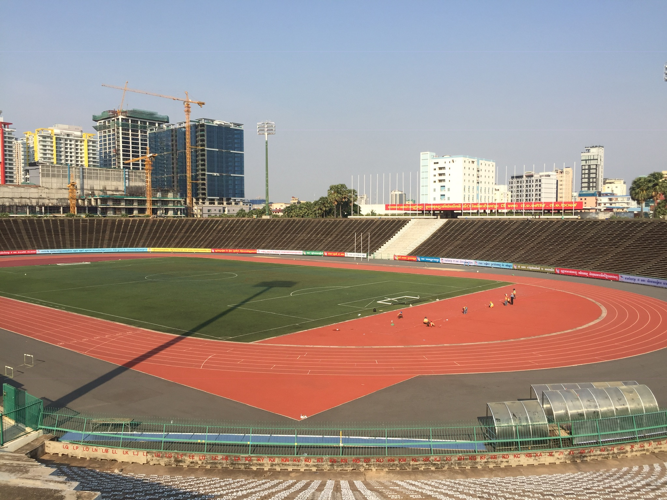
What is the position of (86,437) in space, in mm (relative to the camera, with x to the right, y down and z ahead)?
(-8516, 6481, 16969)

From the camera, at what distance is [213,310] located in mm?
44281

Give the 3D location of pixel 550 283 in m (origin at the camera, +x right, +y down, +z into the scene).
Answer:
(27.37, 4.21, 61.97)

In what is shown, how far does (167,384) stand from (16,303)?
31.0 m

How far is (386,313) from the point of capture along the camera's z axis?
43281 millimetres

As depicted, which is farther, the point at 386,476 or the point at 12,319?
the point at 12,319

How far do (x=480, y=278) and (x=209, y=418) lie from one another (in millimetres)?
52216

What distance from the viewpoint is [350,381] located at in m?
25.8

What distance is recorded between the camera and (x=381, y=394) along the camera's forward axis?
2395cm

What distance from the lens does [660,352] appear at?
31.3 metres

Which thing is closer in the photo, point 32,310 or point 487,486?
point 487,486

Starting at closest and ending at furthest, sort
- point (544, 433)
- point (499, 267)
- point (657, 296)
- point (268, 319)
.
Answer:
point (544, 433) → point (268, 319) → point (657, 296) → point (499, 267)

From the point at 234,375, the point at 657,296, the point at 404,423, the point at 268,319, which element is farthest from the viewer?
the point at 657,296

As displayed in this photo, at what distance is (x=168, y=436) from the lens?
1739 cm

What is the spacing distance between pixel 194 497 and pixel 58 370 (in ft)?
63.7

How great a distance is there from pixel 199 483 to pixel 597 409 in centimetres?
1366

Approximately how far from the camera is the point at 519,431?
16.6 meters

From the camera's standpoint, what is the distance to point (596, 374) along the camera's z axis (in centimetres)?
2672

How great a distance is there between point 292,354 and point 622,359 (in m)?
20.1

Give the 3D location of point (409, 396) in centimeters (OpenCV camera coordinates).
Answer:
(364, 703, 2350)

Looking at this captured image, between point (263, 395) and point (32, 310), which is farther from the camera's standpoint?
point (32, 310)

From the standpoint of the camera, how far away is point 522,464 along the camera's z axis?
1564 cm

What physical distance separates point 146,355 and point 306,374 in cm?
1085
